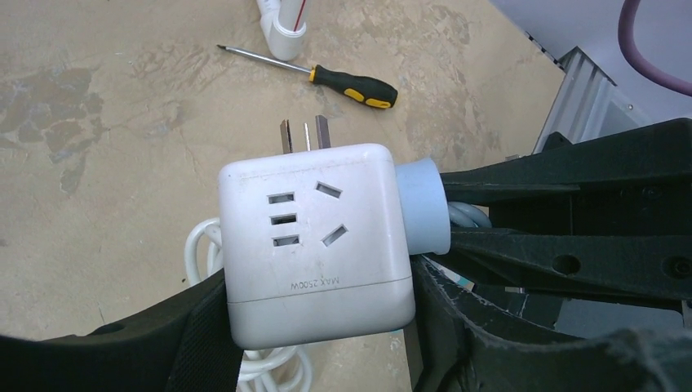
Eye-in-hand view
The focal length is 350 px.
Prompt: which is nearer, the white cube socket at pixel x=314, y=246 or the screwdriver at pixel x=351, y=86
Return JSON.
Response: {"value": "white cube socket"}

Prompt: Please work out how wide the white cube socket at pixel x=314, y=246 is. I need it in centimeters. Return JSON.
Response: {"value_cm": 5.4}

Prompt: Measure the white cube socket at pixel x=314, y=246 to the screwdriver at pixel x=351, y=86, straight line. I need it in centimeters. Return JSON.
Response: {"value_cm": 31.2}

